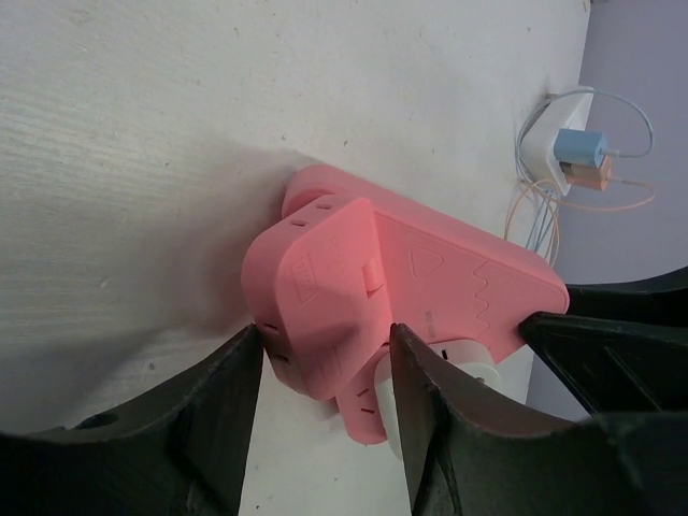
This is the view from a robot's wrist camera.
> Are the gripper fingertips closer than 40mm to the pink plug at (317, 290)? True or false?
True.
